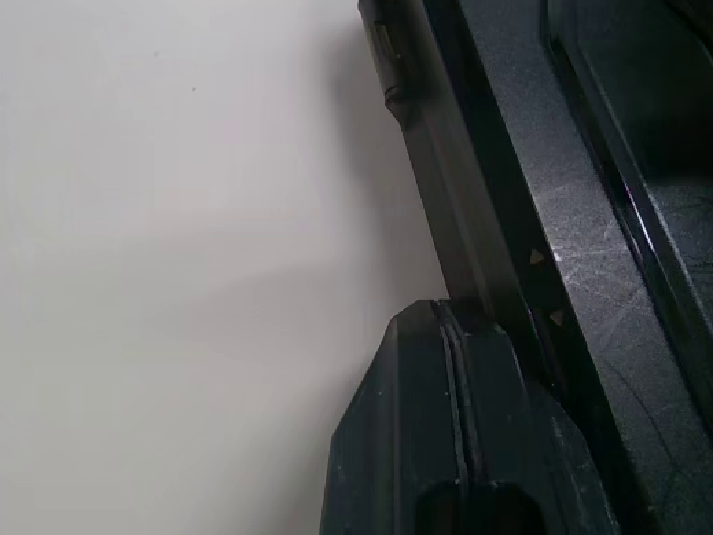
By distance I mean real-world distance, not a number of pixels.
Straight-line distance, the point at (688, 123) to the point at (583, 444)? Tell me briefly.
Best guess: 6.4 centimeters.
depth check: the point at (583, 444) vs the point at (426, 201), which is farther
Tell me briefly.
The point at (426, 201).
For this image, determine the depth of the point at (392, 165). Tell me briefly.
Roughly 11.9 centimeters from the viewpoint.
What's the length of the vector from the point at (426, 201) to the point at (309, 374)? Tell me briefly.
~4.0 centimeters
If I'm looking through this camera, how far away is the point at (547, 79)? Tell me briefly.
Depth: 9.2 centimeters.
